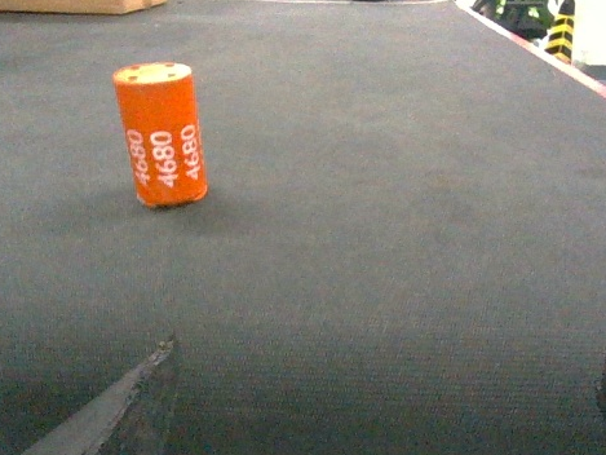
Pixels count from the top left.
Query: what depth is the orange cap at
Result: It's 30.0cm away.
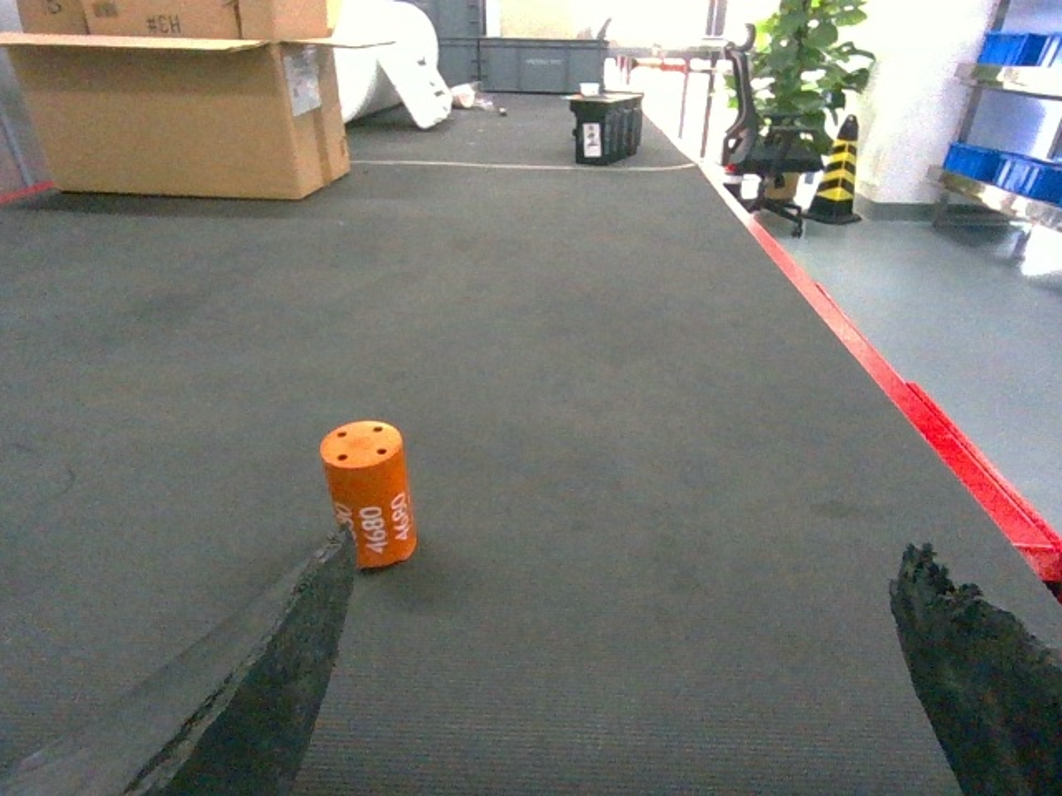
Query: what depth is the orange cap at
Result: It's 36.4cm away.
